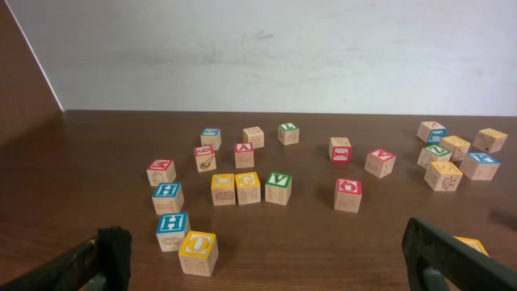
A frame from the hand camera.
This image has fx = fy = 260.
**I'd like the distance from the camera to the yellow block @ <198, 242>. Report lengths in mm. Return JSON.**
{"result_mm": 265}

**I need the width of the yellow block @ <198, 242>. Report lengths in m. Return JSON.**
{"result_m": 0.030}

